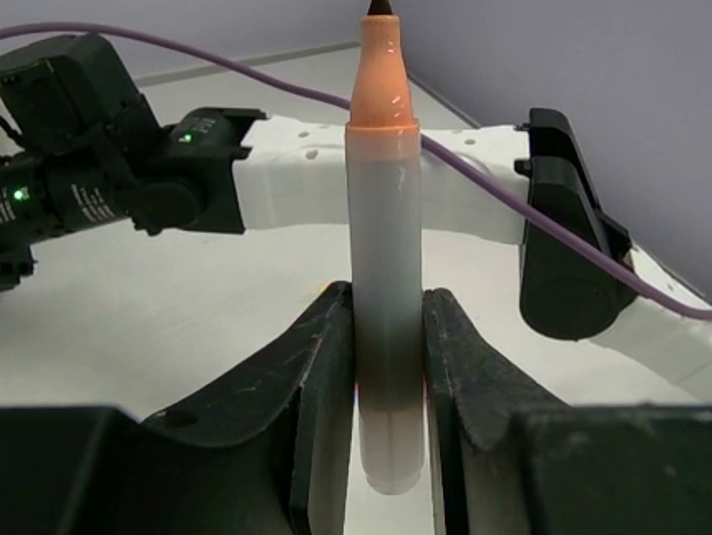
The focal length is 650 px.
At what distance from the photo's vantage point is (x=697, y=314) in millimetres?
407

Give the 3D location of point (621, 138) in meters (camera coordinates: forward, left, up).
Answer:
(0.826, -0.353, 0.170)

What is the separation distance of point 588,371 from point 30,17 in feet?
2.158

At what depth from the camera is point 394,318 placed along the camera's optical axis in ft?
0.392

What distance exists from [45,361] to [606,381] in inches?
19.18

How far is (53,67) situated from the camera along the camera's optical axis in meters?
0.379

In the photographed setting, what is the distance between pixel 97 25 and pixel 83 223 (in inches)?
12.18

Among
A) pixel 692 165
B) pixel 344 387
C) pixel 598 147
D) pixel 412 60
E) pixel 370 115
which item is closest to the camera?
pixel 344 387

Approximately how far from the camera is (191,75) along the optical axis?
2.607ft

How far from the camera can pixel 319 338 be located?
111 mm

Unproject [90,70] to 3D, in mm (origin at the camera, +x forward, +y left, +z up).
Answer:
(387, 155, 115)

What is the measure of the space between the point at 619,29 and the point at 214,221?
61.5 cm

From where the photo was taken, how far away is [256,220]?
1.356ft

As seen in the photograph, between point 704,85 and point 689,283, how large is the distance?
0.827 feet

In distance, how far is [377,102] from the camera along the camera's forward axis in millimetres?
118

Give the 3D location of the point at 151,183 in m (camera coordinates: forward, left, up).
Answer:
(0.397, 0.121, 0.050)

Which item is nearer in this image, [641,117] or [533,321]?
[533,321]

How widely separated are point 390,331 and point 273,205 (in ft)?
0.994

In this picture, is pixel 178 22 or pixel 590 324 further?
pixel 178 22

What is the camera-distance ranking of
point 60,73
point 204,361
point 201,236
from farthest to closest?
point 201,236 → point 204,361 → point 60,73

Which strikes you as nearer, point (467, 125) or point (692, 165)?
point (692, 165)

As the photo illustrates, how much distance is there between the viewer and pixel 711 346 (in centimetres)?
41.6

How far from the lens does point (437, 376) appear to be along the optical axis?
9.3 cm
